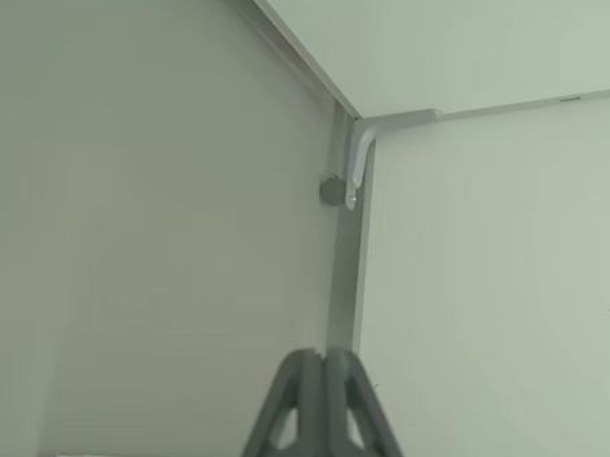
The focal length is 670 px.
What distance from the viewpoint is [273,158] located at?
1.212 metres

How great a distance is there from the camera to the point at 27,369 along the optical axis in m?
0.688

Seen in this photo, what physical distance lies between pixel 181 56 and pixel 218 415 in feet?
1.765

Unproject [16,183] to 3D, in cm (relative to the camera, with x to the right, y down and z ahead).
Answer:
(-30.5, -4.7, 70.9)

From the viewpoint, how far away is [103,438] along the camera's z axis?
767 mm

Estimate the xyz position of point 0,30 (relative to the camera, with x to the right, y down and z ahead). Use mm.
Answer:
(-322, -209, 714)

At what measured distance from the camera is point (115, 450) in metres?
0.780

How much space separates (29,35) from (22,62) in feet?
0.122

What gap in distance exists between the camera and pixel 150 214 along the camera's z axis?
0.894 m

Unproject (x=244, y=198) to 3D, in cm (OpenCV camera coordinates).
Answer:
(-10.0, -4.8, 110.4)

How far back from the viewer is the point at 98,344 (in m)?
0.779

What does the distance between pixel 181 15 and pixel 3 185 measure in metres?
0.441

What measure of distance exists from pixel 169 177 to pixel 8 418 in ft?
1.313

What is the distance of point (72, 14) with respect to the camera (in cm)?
81.0

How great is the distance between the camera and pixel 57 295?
0.738 meters

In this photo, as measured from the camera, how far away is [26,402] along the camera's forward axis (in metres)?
0.679
